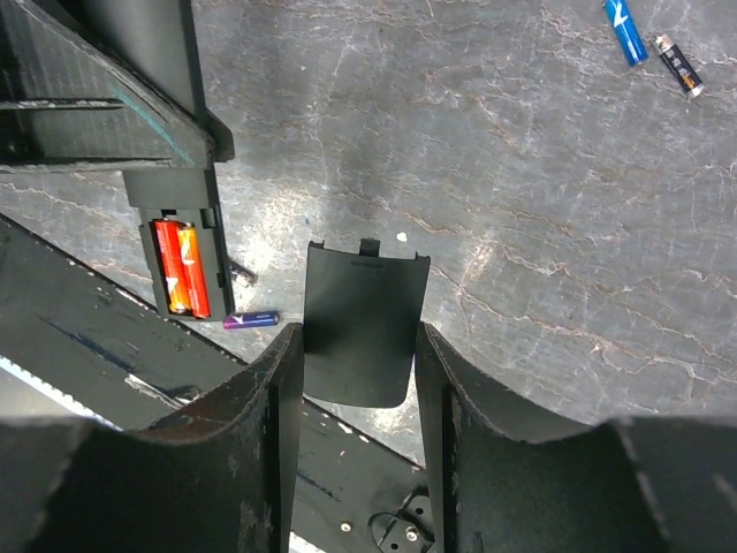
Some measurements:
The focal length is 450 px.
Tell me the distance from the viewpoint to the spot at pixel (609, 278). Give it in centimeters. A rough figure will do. 30
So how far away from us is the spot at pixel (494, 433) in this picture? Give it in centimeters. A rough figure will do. 6
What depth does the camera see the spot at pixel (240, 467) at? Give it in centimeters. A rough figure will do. 6
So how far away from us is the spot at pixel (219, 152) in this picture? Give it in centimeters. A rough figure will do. 19
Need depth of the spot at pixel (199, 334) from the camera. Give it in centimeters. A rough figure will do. 37
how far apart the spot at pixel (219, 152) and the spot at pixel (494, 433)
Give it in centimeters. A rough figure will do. 16
